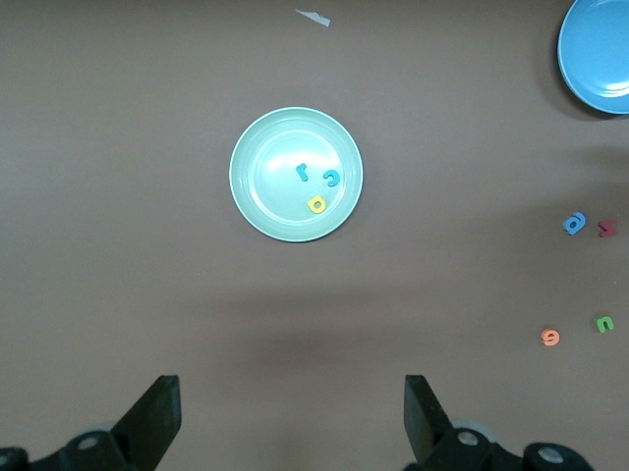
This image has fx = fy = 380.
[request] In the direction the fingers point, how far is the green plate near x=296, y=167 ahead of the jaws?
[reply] 42.8 centimeters
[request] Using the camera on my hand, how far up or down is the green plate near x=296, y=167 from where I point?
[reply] Up: 13.5 centimeters
